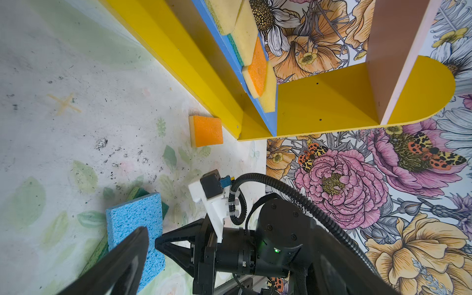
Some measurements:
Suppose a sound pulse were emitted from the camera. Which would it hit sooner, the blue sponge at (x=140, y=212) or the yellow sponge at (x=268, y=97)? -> the blue sponge
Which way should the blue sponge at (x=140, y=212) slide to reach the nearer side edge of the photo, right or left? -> left
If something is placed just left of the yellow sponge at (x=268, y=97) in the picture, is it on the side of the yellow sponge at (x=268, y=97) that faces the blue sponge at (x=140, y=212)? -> yes
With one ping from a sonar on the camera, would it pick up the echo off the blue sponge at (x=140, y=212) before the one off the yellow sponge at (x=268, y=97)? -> yes
